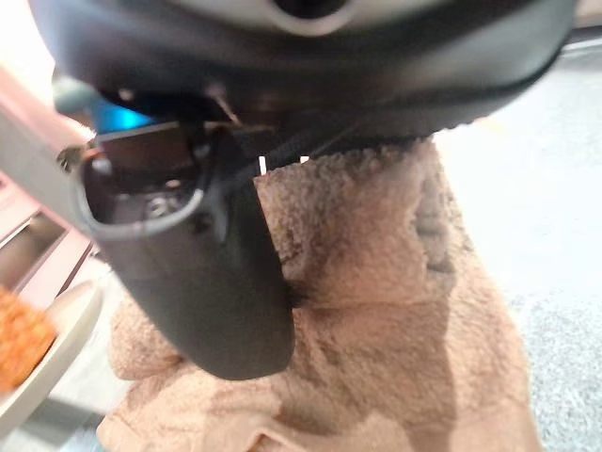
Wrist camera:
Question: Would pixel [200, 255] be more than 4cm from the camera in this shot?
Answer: Yes

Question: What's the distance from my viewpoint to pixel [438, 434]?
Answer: 8.4cm

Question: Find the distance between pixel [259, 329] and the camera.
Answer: 7.3cm

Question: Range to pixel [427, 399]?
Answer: 8.7cm

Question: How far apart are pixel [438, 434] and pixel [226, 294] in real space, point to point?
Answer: 7.7cm

